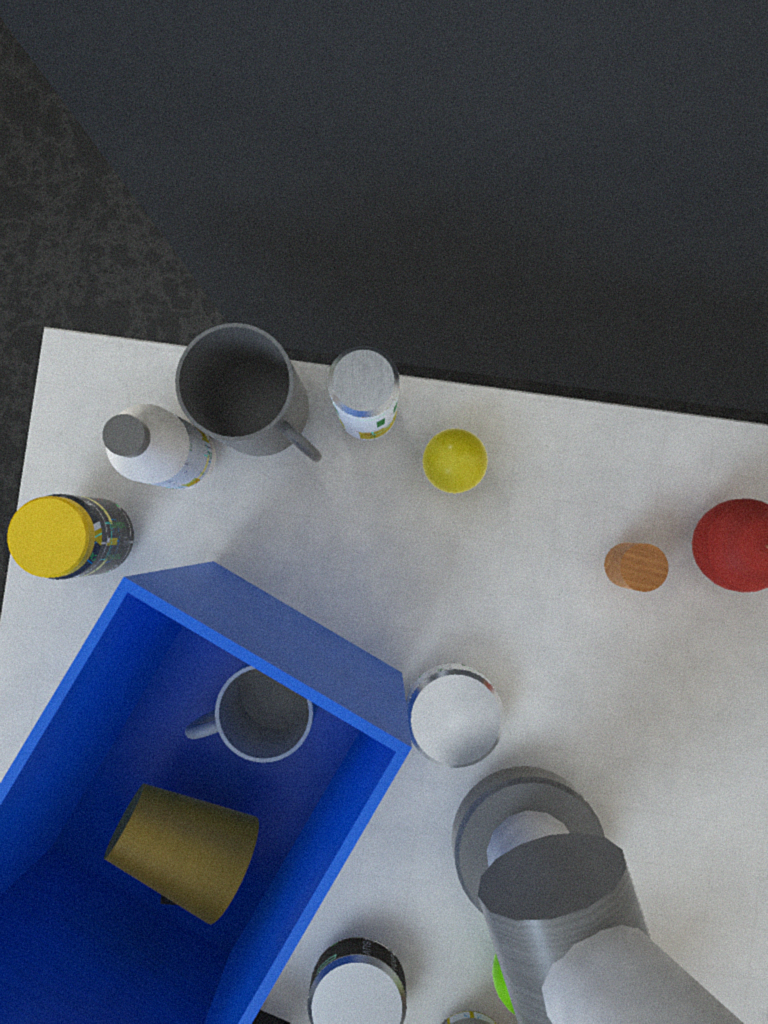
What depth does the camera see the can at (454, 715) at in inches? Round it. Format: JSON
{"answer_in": 23}

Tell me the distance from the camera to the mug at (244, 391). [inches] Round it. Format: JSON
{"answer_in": 25}

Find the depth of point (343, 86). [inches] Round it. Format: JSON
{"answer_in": 22}

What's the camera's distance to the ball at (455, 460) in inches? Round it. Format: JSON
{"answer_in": 23}

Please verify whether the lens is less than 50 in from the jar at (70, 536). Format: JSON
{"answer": true}

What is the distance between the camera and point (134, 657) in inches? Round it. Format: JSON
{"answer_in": 21}

